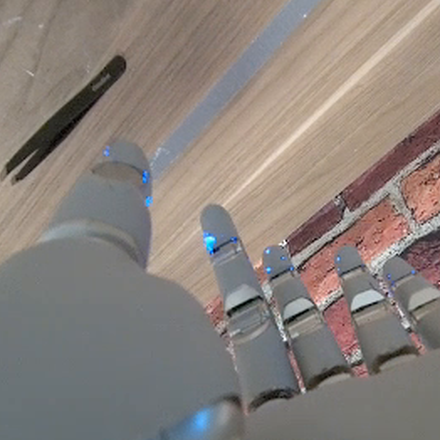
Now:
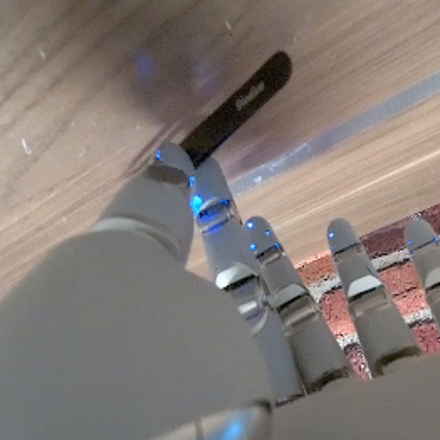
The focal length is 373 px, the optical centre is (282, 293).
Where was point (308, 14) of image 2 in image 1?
[85, 52]
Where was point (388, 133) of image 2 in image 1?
[231, 124]
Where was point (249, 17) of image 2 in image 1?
[42, 64]
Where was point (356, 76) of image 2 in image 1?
[160, 85]
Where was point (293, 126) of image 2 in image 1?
[137, 135]
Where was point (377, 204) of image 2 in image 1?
[282, 192]
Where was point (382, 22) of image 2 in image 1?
[148, 44]
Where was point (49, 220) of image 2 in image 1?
out of view
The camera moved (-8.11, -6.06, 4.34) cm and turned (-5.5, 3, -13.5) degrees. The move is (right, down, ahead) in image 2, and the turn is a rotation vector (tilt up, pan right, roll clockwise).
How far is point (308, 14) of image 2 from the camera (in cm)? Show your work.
Same point in image 1: (85, 52)
Lens distortion: small, but non-square pixels can throw off triangulation
Estimated depth ≈ 11.7 cm
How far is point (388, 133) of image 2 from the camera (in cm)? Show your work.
Same point in image 1: (231, 124)
Lens distortion: small, but non-square pixels can throw off triangulation
Estimated depth ≈ 21.5 cm
